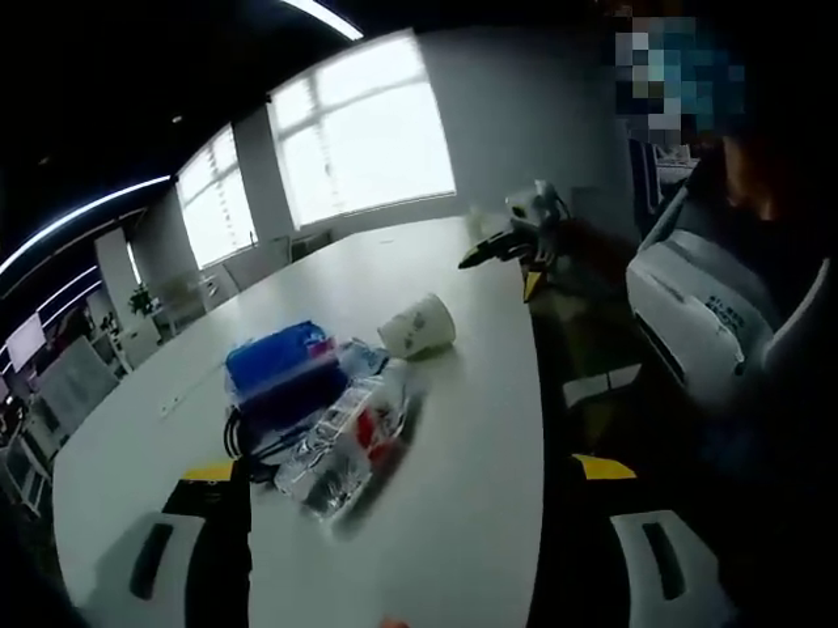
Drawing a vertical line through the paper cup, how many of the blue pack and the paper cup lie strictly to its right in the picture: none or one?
None.
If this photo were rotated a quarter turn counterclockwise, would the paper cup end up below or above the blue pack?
Above.
